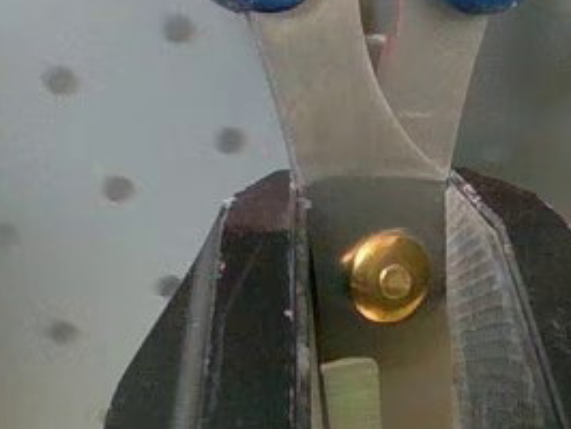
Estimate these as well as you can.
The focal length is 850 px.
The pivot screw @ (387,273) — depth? 9.4cm
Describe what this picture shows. A pair of scissors with a gold-coloured pivot and blue at the handle end sits between dark gripper jaws, above a pale surface with blurry dark spots.
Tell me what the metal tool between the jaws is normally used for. Cutting things such as paper
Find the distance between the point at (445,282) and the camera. 9.7cm
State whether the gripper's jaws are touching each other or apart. The gripper's jaws are apart, with a metal tool between them.
